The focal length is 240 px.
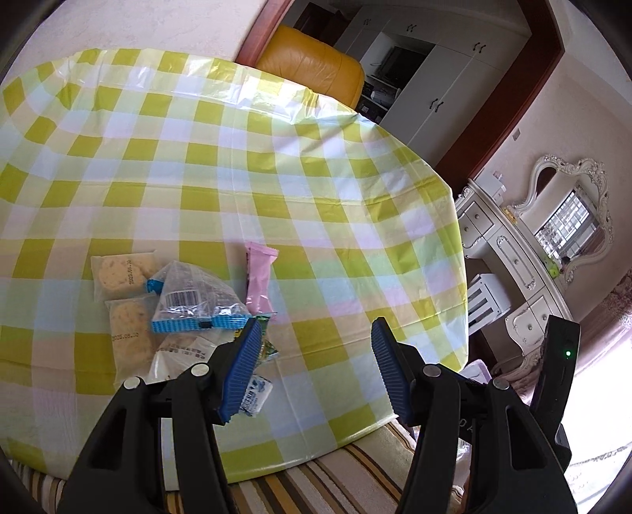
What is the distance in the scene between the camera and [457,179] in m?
1.392

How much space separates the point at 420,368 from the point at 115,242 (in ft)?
0.969

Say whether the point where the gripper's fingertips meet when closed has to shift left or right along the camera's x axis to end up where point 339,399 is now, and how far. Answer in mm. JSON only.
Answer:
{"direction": "right", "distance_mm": 23}

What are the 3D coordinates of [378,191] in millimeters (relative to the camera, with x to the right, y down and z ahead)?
(127, -150, 481)

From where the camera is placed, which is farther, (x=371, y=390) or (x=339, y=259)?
(x=339, y=259)

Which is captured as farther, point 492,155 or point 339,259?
point 492,155

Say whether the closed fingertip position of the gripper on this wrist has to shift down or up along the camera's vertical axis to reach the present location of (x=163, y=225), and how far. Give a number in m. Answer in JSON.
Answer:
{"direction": "up", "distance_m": 0.081}

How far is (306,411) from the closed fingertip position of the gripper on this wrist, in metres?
0.126

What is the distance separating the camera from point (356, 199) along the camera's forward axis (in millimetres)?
472

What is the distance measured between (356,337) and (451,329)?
225 millimetres

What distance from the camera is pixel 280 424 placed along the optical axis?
18.0cm

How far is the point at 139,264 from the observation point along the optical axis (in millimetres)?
189

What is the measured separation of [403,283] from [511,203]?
5.459 feet

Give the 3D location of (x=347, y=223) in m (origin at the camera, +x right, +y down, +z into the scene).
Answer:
(0.054, -0.070, 0.431)

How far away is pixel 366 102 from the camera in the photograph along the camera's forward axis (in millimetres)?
2338

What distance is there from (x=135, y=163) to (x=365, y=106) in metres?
2.773

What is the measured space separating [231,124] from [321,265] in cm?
33.6

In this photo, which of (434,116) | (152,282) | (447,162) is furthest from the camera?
(434,116)

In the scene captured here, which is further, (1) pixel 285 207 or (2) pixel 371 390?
(1) pixel 285 207

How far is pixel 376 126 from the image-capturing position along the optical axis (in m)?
0.559

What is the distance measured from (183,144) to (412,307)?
48.3 centimetres

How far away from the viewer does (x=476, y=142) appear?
123.4 cm

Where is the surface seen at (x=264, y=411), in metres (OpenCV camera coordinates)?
(-0.046, 0.130, 0.182)

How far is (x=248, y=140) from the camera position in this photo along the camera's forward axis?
42.2 cm

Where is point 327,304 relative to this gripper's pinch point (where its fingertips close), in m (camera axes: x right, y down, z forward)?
(0.013, 0.016, 0.169)

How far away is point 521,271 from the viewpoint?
1026 millimetres

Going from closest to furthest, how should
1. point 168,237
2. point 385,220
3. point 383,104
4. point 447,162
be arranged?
1. point 168,237
2. point 385,220
3. point 447,162
4. point 383,104
